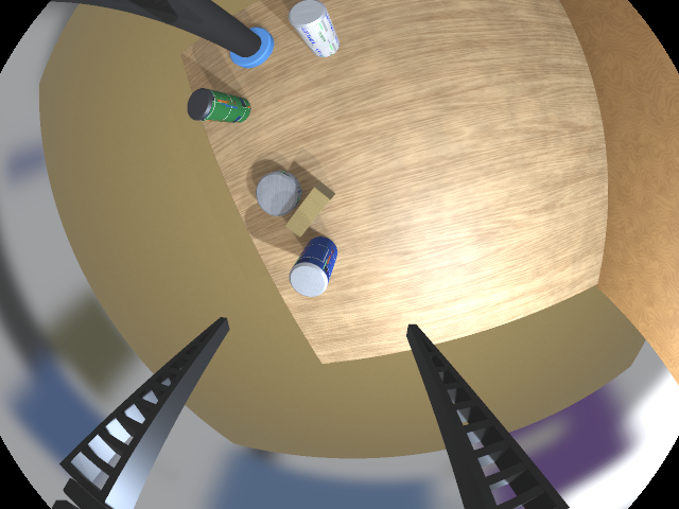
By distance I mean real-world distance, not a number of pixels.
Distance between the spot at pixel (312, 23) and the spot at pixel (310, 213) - 30.3cm
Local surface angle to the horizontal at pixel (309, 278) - 0°
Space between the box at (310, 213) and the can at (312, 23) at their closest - 24.2cm
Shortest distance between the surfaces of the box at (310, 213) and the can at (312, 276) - 2.4cm
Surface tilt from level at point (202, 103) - 1°
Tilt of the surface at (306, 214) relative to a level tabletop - 0°
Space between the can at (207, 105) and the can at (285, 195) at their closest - 12.3cm
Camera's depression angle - 63°
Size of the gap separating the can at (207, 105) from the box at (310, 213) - 19.9cm
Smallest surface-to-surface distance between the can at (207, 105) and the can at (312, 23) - 15.3cm
